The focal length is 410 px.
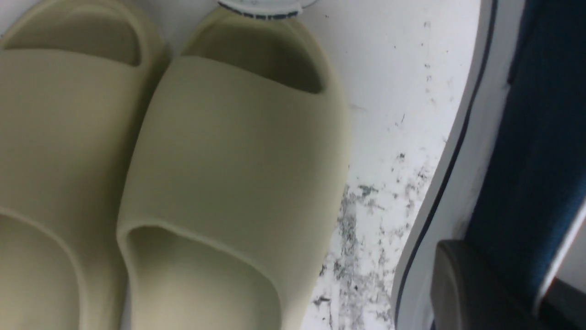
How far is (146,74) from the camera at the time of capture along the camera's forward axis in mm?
229

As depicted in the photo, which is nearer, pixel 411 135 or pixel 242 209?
pixel 242 209

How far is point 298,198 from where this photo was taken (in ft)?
0.66

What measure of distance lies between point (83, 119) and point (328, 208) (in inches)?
5.15

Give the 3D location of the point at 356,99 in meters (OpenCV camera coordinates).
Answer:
(0.033, -0.044, 0.250)

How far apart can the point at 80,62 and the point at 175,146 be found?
75 mm

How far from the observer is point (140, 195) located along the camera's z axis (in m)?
0.18

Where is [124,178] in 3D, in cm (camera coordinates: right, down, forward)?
(-9.3, 0.3, 21.9)

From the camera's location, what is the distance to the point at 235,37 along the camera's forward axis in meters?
0.23

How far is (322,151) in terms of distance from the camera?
0.704 ft

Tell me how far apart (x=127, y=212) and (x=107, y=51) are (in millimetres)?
109

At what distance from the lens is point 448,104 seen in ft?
0.81

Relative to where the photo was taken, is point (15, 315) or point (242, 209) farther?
point (15, 315)

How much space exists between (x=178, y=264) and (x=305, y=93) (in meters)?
0.12

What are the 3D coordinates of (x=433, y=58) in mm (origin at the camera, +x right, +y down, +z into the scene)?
(77, -67, 245)

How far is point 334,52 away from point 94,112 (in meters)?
0.14

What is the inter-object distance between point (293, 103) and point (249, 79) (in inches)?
0.98

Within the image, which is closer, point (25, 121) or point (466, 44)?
point (25, 121)

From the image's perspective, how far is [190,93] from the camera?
0.20 m

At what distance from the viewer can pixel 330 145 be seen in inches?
8.64

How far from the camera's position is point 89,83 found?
210 mm
